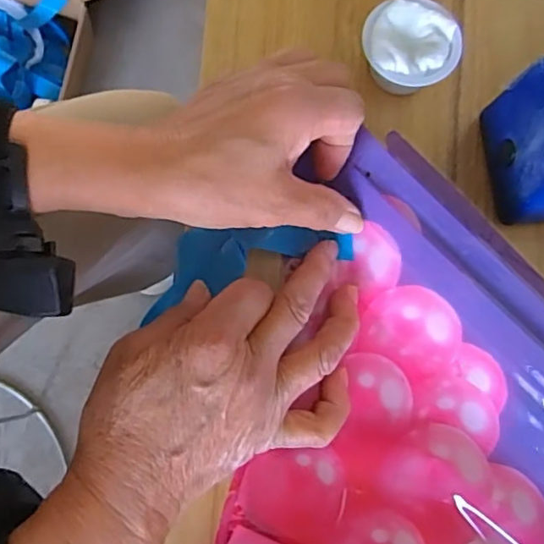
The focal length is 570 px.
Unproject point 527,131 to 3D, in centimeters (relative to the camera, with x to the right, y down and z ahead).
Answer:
(12.9, -7.1, 29.1)

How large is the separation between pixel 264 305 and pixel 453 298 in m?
0.097

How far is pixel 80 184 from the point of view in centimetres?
24.6

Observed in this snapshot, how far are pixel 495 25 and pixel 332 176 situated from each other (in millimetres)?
156

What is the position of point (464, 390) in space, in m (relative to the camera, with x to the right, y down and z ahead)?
(0.100, 0.061, 0.300)

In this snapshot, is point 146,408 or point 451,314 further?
point 451,314

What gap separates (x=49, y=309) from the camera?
26.2 centimetres

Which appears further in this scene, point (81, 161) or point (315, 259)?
point (315, 259)

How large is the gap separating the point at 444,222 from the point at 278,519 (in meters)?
0.171

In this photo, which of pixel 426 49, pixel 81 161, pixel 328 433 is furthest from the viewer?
pixel 426 49

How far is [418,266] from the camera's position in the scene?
11.63 inches

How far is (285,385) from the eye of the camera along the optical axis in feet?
0.901

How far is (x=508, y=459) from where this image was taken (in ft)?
0.966

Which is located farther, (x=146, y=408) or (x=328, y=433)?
(x=328, y=433)

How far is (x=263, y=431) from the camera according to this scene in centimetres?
27.2

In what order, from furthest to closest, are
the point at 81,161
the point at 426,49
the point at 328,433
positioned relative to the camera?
the point at 426,49 > the point at 328,433 > the point at 81,161

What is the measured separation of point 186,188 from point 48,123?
6.4cm

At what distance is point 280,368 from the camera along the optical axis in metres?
0.278

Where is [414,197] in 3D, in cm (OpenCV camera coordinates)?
(7.3, -3.8, 29.3)

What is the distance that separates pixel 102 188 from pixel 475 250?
0.592 feet

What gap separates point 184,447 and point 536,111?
0.230 meters

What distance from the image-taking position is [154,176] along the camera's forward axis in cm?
25.1

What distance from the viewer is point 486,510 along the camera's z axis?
0.950 feet
